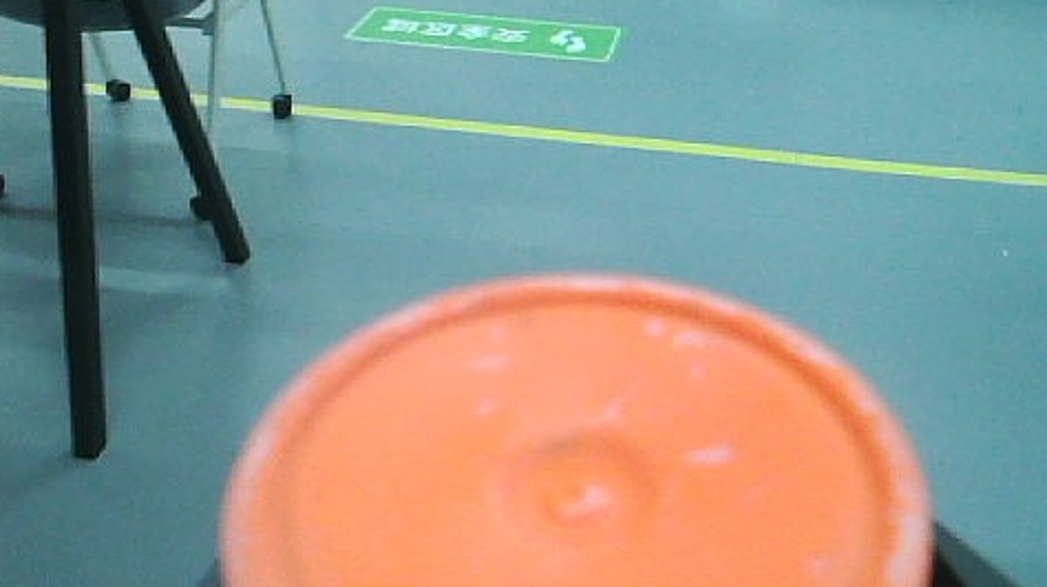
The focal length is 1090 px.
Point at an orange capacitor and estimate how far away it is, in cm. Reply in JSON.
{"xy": [573, 504], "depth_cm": 7.9}
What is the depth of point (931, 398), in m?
1.734
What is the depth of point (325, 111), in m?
2.662
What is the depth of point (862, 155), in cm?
248.6
